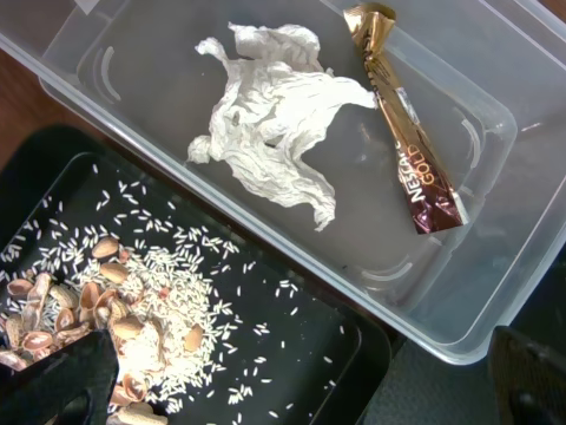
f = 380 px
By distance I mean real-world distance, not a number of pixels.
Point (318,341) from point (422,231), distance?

approximately 11.2 cm

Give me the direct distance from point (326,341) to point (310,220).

approximately 9.1 cm

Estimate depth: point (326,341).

approximately 28.2 cm

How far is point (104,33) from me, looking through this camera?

approximately 28.4 cm

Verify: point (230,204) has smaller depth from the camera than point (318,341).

yes

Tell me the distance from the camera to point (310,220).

approximately 28.2 cm

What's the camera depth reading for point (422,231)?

approximately 27.9 cm

